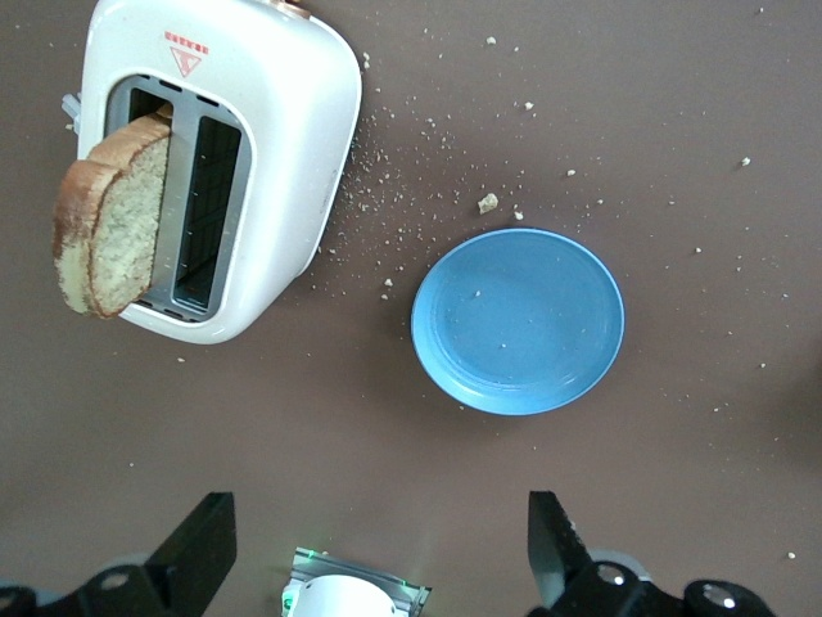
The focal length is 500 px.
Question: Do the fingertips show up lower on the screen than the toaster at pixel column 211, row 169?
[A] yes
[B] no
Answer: A

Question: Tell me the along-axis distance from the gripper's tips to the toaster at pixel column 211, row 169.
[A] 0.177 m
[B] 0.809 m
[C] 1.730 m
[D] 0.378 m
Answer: A

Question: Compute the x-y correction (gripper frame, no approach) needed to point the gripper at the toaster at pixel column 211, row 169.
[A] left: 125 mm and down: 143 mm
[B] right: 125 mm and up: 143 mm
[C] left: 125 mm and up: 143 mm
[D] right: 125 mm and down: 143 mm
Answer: C

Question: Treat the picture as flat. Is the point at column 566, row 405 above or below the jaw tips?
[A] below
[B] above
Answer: B

